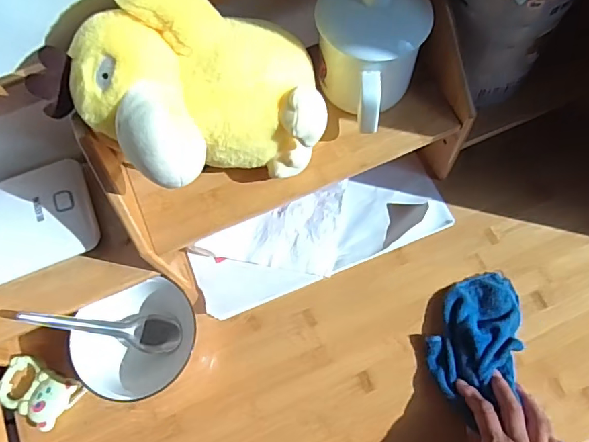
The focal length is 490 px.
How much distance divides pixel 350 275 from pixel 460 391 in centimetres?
16.5

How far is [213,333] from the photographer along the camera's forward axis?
0.553 m

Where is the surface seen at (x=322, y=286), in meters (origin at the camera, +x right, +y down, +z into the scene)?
(0.032, 0.075, 0.563)

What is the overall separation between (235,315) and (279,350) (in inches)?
2.53

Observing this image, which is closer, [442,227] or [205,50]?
[205,50]

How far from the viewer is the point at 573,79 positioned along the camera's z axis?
569 millimetres

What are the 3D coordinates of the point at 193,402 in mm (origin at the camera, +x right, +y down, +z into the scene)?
(-109, 195, 529)

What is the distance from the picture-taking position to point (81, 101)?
37.1 cm

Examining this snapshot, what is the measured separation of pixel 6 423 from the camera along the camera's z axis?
0.528 m

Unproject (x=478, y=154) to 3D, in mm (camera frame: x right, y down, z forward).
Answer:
(233, -84, 625)

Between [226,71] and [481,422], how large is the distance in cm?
39.7

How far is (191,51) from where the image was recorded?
1.255ft

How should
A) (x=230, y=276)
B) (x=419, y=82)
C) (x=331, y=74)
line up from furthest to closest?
(x=230, y=276)
(x=419, y=82)
(x=331, y=74)

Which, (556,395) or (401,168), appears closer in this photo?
(556,395)

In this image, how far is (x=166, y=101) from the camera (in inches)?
14.76

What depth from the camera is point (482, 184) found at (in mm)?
632

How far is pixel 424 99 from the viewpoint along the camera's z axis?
20.13 inches

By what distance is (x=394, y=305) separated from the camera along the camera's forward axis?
21.87 inches

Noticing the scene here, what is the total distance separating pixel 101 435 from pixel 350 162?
385mm

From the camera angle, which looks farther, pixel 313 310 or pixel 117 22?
pixel 313 310

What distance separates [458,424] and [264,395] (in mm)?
202

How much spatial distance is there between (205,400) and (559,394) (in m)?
0.375

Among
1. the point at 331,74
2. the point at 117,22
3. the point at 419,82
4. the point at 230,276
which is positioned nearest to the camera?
the point at 117,22
